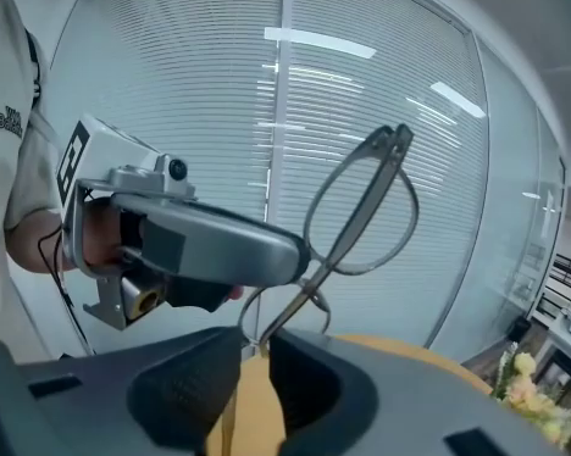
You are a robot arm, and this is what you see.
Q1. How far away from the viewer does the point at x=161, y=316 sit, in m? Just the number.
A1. 0.617

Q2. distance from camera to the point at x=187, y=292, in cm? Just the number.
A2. 12.3

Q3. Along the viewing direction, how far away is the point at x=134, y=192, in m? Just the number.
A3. 0.087

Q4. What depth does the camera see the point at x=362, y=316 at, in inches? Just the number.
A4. 30.2

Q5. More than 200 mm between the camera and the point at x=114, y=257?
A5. no

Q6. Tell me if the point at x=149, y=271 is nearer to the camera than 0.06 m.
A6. no

